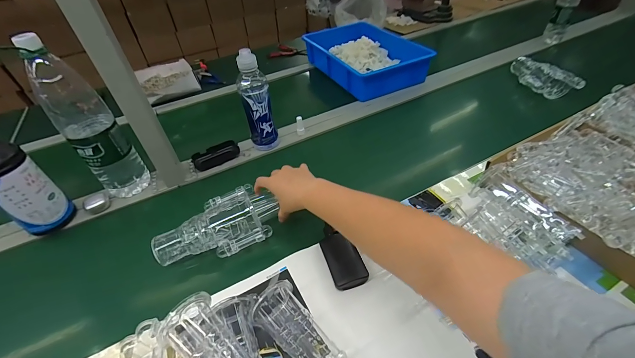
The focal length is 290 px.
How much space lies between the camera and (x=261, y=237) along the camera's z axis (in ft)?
1.670

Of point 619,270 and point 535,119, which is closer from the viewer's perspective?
point 619,270

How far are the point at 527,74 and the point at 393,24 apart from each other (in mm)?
732

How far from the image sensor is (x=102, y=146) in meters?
0.564

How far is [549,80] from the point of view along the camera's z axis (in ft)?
2.848

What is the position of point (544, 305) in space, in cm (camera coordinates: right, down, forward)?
(16.5, 9.2, 21.4)

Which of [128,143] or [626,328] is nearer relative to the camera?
[626,328]

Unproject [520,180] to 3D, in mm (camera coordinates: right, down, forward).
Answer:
(371, 2, 537)

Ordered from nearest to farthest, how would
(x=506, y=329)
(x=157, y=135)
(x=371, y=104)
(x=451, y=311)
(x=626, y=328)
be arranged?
(x=626, y=328) → (x=506, y=329) → (x=451, y=311) → (x=157, y=135) → (x=371, y=104)

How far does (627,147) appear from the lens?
0.561 meters

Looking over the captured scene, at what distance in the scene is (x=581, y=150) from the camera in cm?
56.5

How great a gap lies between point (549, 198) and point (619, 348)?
15.23 inches

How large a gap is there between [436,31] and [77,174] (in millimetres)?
1535

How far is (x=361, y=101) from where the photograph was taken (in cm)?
89.8

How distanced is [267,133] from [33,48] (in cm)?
42.2

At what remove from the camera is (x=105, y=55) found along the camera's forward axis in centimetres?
47.0

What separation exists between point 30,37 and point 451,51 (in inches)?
65.97

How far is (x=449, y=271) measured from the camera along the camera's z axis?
27.5 cm

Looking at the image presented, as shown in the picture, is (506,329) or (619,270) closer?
(506,329)

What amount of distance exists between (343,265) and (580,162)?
48.7cm

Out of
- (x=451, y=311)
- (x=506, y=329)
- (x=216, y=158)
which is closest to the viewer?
(x=506, y=329)

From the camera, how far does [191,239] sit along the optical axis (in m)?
0.493

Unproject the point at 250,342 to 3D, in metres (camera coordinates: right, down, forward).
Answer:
(-0.087, 0.213, 0.383)
